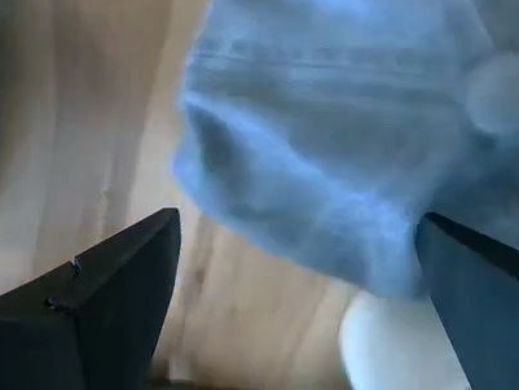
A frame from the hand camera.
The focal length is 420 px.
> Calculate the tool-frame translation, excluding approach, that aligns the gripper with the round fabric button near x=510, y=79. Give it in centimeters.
Right: 4.9 cm / up: 3.9 cm.
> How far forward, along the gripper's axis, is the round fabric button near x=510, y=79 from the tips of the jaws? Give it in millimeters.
7 mm.
